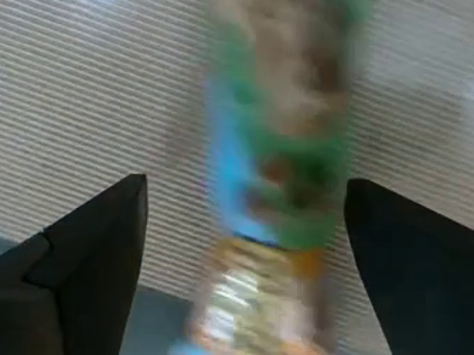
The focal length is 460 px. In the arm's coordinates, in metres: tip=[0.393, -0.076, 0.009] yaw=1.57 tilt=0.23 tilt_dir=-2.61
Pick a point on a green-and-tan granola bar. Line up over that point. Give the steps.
Green-and-tan granola bar: at (285, 103)
Going straight down, the gripper lands at: (256, 201)
Offset right in the picture ≈ 0.006 m
Offset up in the picture ≈ 0.023 m
Picture right, in the arm's axes = (cos(yaw), sin(yaw)) = (cos(1.57), sin(1.57)) = (0.001, 1.000)
Picture up, in the arm's axes = (-sin(yaw), cos(yaw)) = (-1.000, 0.001)
Move = offset right · picture right + offset up · picture up = 0.006 · (0.001, 1.000) + 0.023 · (-1.000, 0.001) = (-0.023, 0.006) m
New position = tip + move = (0.393, -0.076) + (-0.023, 0.006) = (0.370, -0.070) m
Length of the move = √((-0.023)² + 0.006²) = 0.024 m
Lined up already (within 0.02 m)? 0.024 ≥ 0.02, so no
